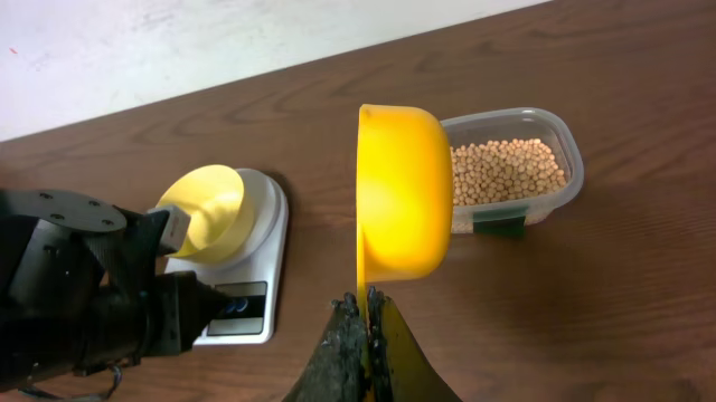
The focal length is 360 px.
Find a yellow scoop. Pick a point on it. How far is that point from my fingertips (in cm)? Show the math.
Where the fingertips would meet: pixel (353, 332), depth ≈ 9.5 cm
Yellow scoop: pixel (404, 169), depth ≈ 9.9 cm
Forward = object depth − fingertip depth = 9.9 − 9.5 = 0.4 cm
Right of the fingertips ≈ 1.4 cm
Down from the fingertips ≈ -4.3 cm
Straight-line distance = √(forward² + right² + down²) = √(0.4² + 1.4² + (-4.3)²) = 4.5 cm
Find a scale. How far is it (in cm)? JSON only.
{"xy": [244, 277], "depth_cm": 40.3}
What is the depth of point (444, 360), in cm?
32.1
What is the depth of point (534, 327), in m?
0.315
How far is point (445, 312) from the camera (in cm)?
34.3
